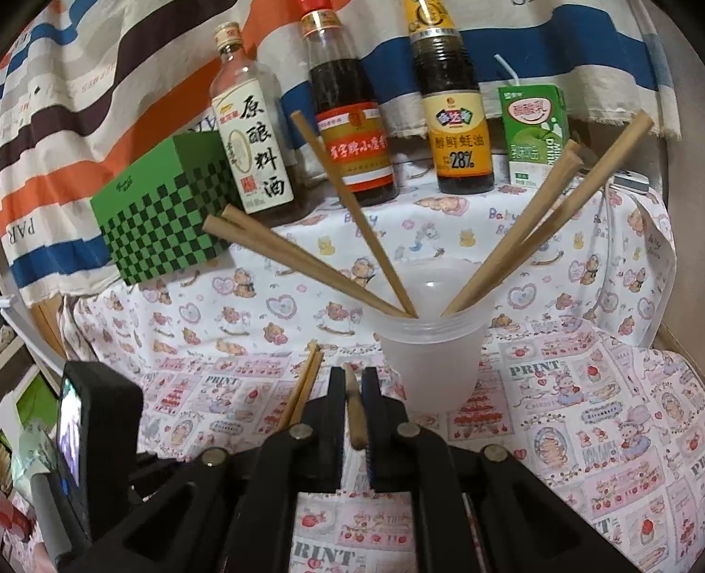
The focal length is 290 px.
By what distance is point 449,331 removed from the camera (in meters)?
0.162

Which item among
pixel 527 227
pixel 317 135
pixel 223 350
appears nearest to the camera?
pixel 527 227

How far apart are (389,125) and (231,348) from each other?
33.7 centimetres

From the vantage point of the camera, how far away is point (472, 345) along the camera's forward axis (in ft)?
0.588

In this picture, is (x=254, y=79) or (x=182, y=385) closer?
(x=254, y=79)

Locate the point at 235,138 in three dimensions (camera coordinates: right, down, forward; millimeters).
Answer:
(-119, -153, 244)

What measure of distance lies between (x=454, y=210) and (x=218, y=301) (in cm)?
27.3

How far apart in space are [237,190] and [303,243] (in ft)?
0.394

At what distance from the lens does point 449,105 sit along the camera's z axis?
0.661 ft

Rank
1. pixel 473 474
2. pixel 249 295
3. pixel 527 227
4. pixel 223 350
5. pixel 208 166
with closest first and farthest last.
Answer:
pixel 473 474, pixel 527 227, pixel 208 166, pixel 249 295, pixel 223 350

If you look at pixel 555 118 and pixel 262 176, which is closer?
pixel 555 118

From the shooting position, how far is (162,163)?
0.207m

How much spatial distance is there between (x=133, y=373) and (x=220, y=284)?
35.8cm

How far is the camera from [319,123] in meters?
0.246

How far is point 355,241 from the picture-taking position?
0.852 feet

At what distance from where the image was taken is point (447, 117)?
0.209 meters

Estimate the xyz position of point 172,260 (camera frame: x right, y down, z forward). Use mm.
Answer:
(-196, -30, 265)

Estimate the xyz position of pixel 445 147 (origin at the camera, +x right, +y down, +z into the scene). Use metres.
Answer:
(0.085, -0.127, 0.227)

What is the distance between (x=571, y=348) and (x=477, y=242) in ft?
0.494

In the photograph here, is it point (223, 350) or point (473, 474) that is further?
point (223, 350)

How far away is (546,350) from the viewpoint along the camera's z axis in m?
0.233

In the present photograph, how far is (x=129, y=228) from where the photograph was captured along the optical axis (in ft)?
0.805

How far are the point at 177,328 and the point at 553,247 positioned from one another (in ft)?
1.534
